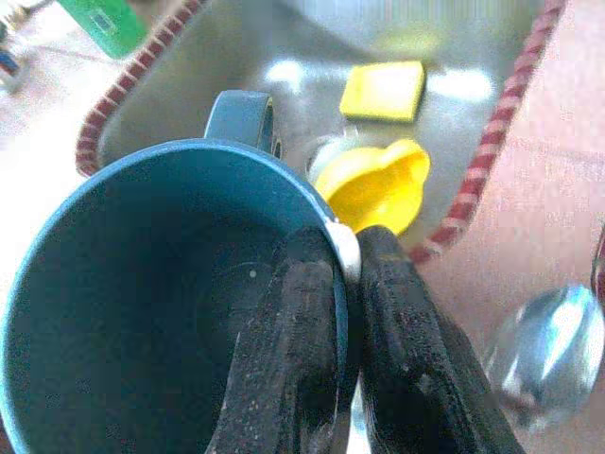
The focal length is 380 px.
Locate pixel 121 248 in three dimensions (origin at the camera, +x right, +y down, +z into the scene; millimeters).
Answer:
(-43, 6, 90)

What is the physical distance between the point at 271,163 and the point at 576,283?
19.0cm

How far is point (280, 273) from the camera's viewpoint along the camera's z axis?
61mm

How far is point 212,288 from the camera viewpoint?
123 millimetres

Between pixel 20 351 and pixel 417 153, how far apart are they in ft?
1.03

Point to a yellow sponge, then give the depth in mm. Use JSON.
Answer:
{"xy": [383, 90], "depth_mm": 456}

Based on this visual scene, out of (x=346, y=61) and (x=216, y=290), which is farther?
(x=346, y=61)

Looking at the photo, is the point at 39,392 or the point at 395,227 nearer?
the point at 39,392

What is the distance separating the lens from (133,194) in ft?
0.27

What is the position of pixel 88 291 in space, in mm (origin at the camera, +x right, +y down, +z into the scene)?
(-47, 15, 83)

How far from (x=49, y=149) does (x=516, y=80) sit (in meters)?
0.46

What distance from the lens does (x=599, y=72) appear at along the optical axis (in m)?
0.24

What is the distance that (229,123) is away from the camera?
0.09 m

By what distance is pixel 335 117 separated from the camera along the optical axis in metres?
0.50

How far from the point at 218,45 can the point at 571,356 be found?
0.50 metres

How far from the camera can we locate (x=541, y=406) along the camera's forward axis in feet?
0.53

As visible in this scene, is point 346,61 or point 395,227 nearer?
point 395,227

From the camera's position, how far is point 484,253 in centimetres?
21.2
